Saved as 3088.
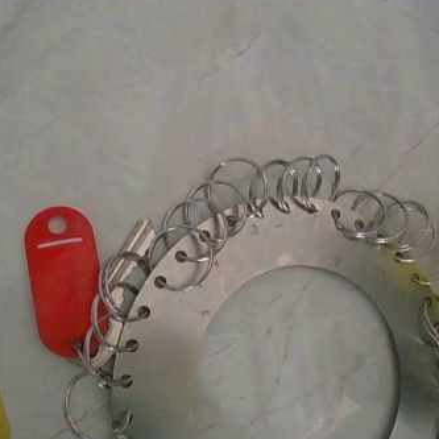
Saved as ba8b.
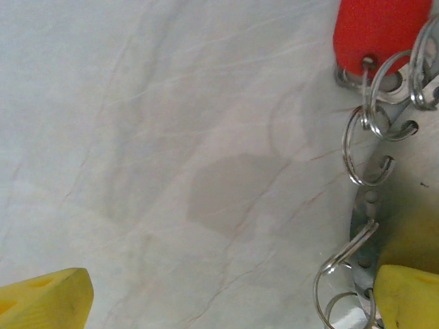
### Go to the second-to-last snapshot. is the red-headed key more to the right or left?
left

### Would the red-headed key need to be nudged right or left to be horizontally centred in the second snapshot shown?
left

